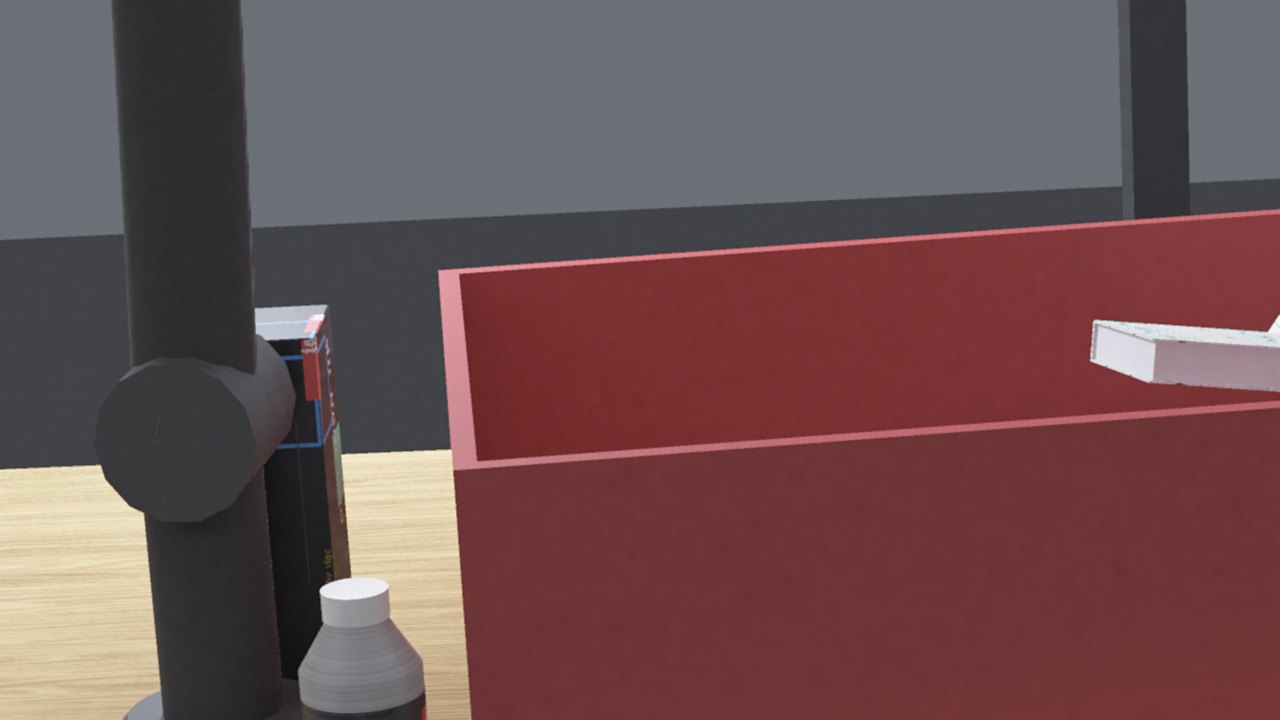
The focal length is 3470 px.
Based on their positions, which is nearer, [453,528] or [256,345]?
[256,345]

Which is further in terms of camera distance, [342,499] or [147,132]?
[342,499]

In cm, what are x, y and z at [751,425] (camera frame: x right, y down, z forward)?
(6.2, 3.6, 191.4)

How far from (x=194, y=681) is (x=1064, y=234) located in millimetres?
576

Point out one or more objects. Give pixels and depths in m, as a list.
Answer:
- bottle (361, 659): 1.506 m

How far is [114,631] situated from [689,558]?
458 millimetres

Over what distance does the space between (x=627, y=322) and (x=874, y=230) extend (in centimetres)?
411.4

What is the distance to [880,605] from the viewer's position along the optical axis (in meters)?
1.53

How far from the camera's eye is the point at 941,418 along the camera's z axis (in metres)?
1.92

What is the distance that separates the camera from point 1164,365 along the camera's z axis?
5.456 ft

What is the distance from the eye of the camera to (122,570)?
196.5 cm

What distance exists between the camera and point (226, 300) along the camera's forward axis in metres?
1.56

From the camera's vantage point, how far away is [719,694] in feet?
5.05

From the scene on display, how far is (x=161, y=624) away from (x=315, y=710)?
121mm

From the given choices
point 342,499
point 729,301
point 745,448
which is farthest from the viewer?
point 729,301

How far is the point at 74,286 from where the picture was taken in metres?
5.92

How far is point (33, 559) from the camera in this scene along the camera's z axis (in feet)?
6.55

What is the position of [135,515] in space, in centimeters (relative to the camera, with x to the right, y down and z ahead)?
(-30.1, 9.3, 207.1)
